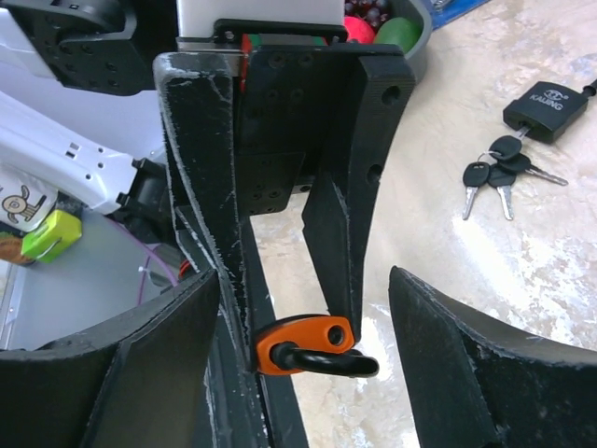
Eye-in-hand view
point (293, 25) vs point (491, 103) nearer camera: Point (293, 25).
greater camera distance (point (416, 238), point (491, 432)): Point (416, 238).
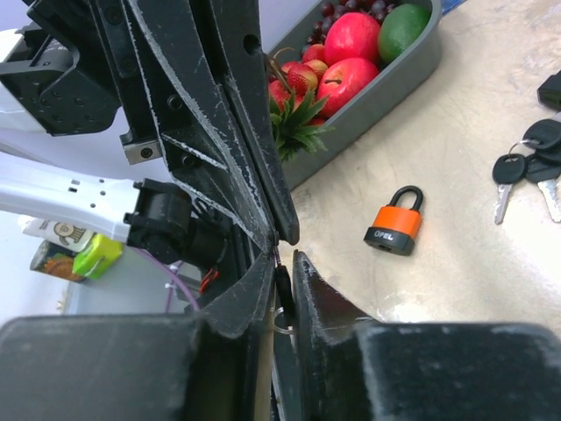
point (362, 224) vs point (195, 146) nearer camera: Point (195, 146).
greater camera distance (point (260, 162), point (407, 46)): Point (407, 46).
